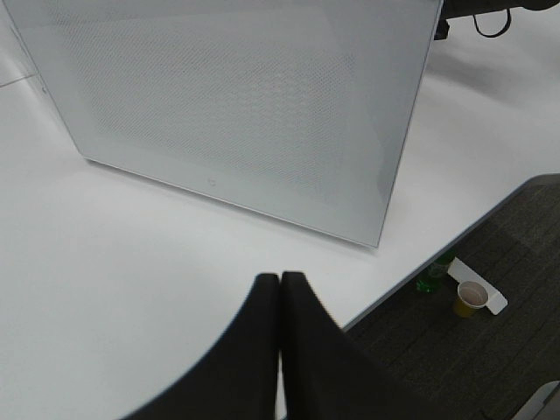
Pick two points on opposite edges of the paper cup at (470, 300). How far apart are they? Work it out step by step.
Physical size: about 9.5 cm
Edge pixels: (467, 316), (475, 281)
Size in pixels = sqrt((475 - 467)^2 + (316 - 281)^2) = 36 px
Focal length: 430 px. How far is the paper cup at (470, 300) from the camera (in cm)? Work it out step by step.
Depth = focal length * physical size / size in pixels = 430 * 9.5 / 36 = 113.5 cm
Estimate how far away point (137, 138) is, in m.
0.42
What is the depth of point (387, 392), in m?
0.07
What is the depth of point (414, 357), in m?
1.09
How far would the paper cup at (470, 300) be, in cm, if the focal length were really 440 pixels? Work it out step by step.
Depth = focal length * physical size / size in pixels = 440 * 9.5 / 36 = 116.1 cm
